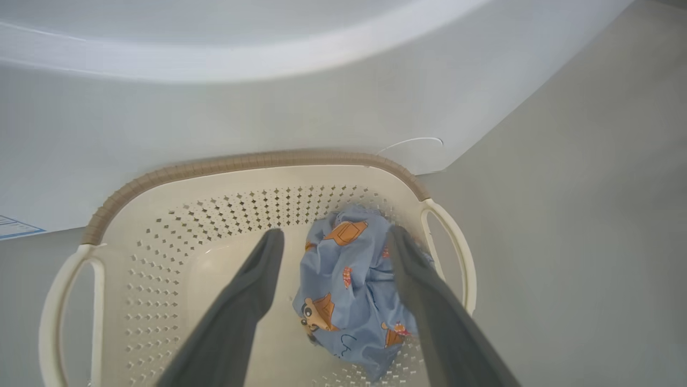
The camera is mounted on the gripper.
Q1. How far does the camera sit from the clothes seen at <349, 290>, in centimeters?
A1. The clothes seen at <349, 290> sits about 23.9 centimeters away.

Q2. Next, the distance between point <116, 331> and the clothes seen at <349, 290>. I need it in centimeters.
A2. ~17.9 centimeters

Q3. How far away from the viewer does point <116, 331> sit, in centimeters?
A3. Close to 18.9 centimeters.

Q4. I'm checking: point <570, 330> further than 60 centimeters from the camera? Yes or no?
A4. No.

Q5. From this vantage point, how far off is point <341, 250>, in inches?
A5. I'd estimate 10.3 inches.

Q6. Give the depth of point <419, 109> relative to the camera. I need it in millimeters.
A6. It's 242 millimeters away.

